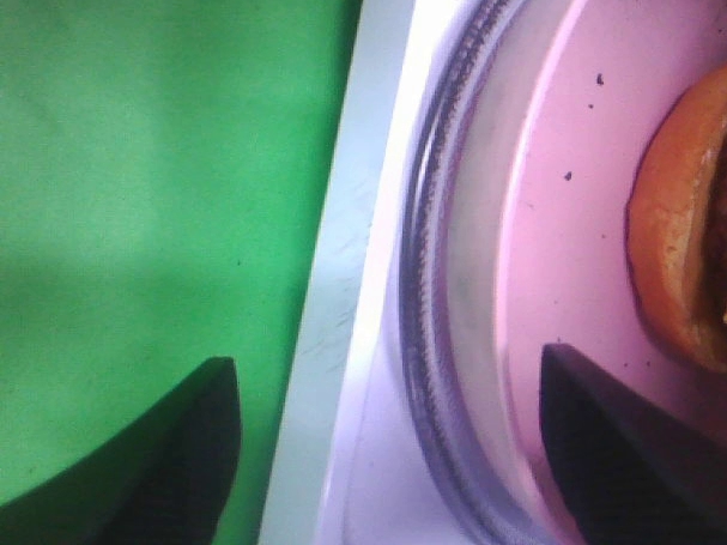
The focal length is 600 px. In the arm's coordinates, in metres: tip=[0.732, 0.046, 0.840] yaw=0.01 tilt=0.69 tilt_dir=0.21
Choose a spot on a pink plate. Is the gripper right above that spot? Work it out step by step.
Pink plate: pixel (563, 210)
Spot straight below the gripper: (223, 297)
Offset right in the image: about 0.087 m
Offset up in the image: about 0.023 m
Image right, in the arm's axes = (cos(yaw), sin(yaw)) = (cos(0.01), sin(0.01)) = (1.000, 0.010)
Image up, in the arm's axes = (-sin(yaw), cos(yaw)) = (-0.010, 1.000)
Move = offset right * image right + offset up * image up = 0.087 * (1.000, 0.010) + 0.023 * (-0.010, 1.000) = (0.087, 0.024) m
New position = tip + move = (0.732, 0.046) + (0.087, 0.024) = (0.819, 0.070) m
Distance to move = sqrt(0.087^2 + 0.024^2) = 0.090 m
Lined up (within 0.02 m)? 0.090 >= 0.02, so no
